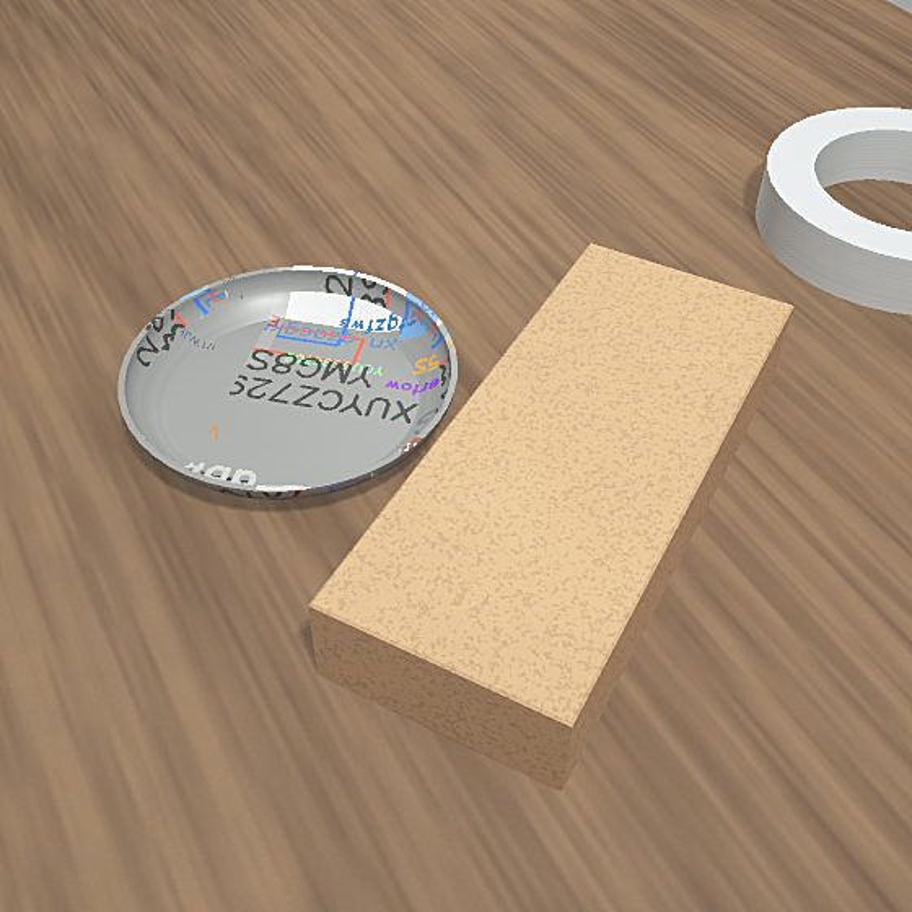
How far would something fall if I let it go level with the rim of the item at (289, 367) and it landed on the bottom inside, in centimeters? 1.3 cm.
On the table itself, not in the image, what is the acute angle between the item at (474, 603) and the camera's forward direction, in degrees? 28°.
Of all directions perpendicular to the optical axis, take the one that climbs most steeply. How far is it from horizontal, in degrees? 44°.
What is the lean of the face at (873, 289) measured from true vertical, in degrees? 0°.
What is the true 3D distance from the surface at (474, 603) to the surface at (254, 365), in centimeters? 14.8 cm.
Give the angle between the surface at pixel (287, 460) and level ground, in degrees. 0°.
